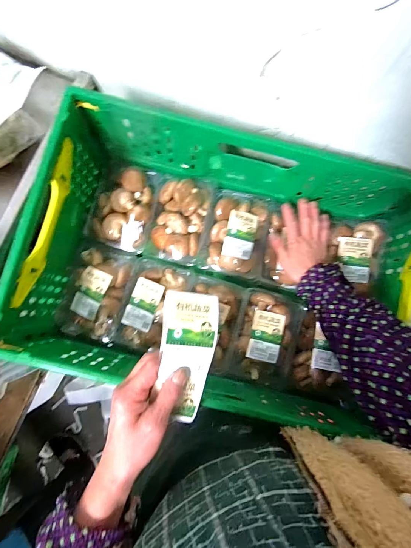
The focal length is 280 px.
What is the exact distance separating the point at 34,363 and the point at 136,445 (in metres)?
0.185

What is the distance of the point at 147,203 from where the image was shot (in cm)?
55.6

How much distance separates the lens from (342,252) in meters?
0.549

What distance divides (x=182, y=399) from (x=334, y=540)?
0.179 m

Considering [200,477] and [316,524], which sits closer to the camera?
[316,524]

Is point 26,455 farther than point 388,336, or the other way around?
point 26,455

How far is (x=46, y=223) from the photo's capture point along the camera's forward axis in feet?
1.412

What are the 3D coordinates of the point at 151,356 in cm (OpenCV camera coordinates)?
(-6.0, 9.1, 30.1)

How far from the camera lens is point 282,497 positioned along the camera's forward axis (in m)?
0.214

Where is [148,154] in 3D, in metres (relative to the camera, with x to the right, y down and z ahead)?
(-0.110, -0.231, 0.537)

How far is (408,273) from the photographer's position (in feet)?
1.501

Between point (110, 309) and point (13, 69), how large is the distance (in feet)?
1.424

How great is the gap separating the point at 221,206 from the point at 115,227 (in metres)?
0.216

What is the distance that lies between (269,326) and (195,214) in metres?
0.256

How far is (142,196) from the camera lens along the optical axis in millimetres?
560

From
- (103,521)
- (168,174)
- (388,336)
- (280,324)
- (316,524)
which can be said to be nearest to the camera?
(316,524)

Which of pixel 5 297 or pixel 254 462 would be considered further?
pixel 5 297

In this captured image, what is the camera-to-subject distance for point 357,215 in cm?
56.4

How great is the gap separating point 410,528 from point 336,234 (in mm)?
476

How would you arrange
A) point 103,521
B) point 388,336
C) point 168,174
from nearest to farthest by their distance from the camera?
1. point 103,521
2. point 388,336
3. point 168,174

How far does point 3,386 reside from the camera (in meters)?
0.741

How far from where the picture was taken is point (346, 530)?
173mm

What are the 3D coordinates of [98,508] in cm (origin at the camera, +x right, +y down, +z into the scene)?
(-10.2, 22.3, 25.7)
